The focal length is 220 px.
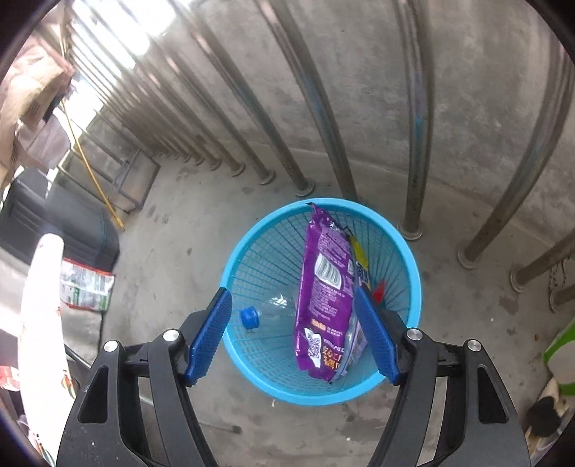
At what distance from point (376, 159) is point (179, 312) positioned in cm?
71.9

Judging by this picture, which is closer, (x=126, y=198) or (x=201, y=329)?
(x=201, y=329)

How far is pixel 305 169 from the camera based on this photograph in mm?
638

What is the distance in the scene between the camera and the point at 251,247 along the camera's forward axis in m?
0.29

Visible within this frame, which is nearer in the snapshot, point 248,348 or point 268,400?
point 248,348

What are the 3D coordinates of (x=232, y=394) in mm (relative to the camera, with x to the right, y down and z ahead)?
(-151, 395, 428)

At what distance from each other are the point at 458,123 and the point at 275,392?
476 mm

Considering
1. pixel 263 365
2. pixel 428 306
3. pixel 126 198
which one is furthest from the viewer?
pixel 126 198

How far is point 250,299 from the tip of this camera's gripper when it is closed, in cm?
17.3

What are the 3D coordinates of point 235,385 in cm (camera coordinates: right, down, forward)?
(-14.3, 36.9, 43.7)

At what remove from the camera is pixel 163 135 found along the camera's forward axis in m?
0.88

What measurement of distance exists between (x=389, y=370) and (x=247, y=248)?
23.3 centimetres

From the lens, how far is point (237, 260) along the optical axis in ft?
0.89

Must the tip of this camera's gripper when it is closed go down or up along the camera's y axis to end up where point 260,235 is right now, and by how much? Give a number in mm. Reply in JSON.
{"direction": "up", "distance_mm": 37}

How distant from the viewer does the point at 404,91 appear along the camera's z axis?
283 mm

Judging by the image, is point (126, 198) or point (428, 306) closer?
point (428, 306)

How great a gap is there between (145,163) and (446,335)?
1.52 metres

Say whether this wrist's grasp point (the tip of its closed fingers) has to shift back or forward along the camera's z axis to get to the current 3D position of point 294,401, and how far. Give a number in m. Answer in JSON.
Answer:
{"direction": "forward", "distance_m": 0.040}

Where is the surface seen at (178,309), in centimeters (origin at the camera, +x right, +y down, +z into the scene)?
(-36.6, 23.5, 60.7)

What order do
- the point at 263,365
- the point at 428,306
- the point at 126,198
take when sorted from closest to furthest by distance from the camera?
the point at 263,365, the point at 428,306, the point at 126,198

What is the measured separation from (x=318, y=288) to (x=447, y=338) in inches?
13.37

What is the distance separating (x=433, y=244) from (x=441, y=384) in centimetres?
29.9

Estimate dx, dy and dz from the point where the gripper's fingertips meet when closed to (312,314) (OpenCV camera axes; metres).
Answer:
(0.016, 0.034, 0.061)

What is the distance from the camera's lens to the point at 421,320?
0.36 metres

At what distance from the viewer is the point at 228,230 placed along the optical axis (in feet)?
2.16

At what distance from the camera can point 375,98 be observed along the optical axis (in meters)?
0.34

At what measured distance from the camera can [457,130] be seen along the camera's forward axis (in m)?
0.28
